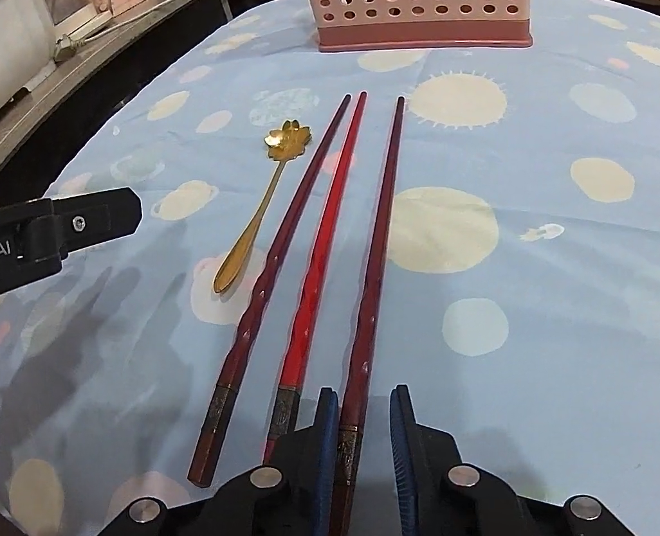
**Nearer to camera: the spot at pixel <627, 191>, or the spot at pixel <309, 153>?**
the spot at pixel <627, 191>

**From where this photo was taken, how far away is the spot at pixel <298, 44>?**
34.9 cm

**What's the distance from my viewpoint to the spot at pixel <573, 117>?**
19.4 cm

